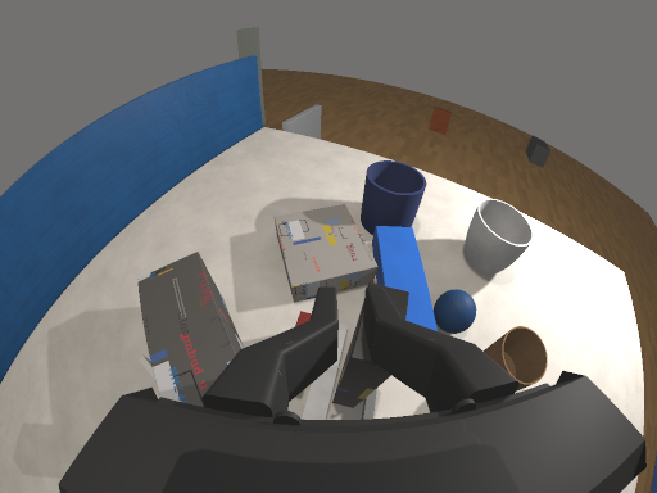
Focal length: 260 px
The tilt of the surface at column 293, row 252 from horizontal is 0°.
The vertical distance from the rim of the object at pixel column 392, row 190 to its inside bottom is 8.9cm.
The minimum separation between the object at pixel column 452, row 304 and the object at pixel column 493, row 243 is 7.5cm.
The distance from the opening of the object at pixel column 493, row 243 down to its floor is 8.5cm.
